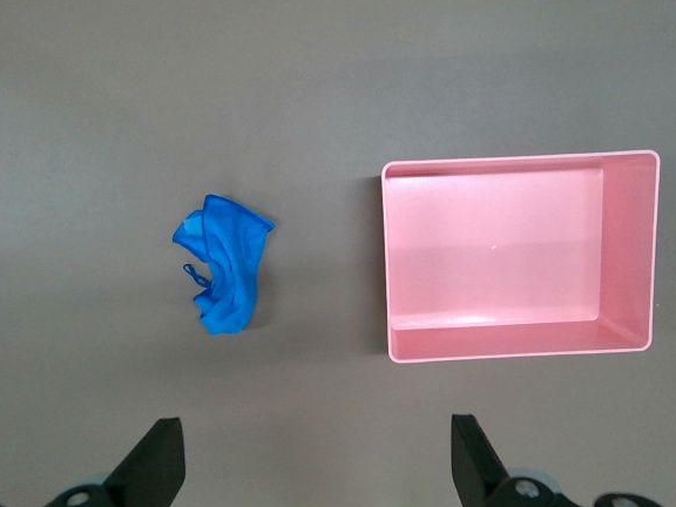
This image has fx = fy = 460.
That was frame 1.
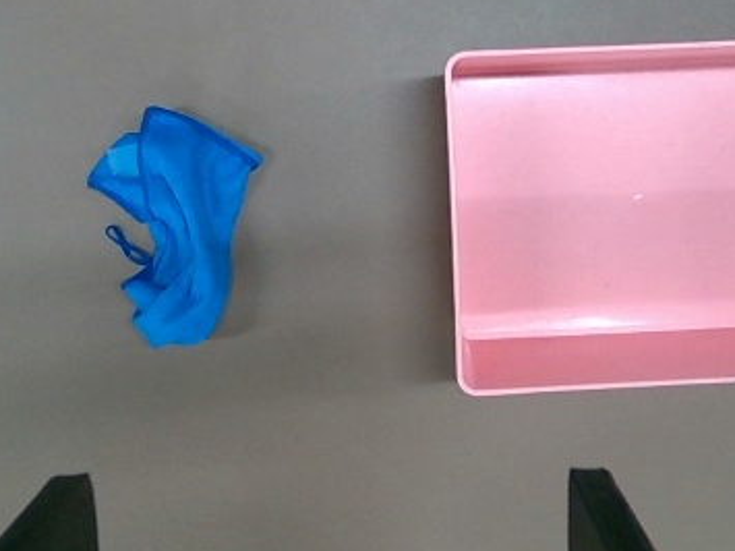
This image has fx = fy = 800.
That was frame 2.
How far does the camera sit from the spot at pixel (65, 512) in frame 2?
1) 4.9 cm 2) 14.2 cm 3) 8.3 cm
2

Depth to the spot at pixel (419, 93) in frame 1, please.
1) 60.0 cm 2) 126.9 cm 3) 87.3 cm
1

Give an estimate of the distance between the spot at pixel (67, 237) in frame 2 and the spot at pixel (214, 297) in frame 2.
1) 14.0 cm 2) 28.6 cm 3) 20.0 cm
1

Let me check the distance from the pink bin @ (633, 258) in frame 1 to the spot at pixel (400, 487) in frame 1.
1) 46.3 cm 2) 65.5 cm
1

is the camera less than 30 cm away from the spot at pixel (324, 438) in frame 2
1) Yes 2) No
2

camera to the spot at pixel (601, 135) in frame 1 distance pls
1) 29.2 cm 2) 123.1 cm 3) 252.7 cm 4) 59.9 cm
4

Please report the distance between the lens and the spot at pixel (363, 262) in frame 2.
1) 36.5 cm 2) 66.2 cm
2

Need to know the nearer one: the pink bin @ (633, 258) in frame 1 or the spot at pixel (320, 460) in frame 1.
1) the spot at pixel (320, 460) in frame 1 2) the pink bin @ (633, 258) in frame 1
2

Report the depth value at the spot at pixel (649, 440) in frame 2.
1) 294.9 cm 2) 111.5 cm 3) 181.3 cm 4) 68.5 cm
4

